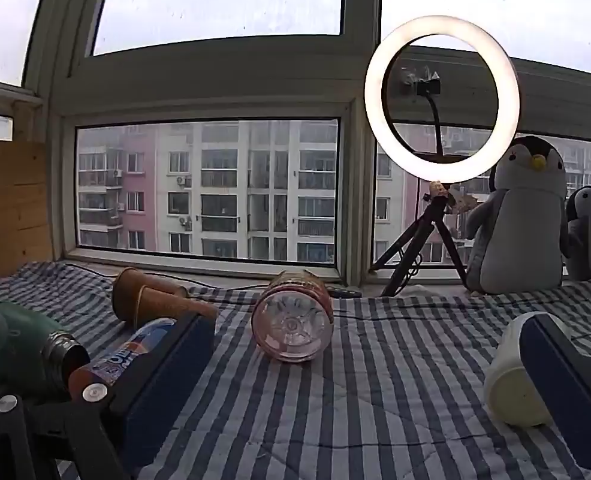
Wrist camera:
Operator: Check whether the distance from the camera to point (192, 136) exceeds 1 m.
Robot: no
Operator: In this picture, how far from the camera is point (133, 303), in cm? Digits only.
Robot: 42.7
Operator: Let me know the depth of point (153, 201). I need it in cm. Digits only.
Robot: 78.1
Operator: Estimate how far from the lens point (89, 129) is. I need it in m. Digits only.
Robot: 0.770
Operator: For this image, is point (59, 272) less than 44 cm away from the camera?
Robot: no
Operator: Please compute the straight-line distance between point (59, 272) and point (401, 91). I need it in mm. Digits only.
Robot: 703
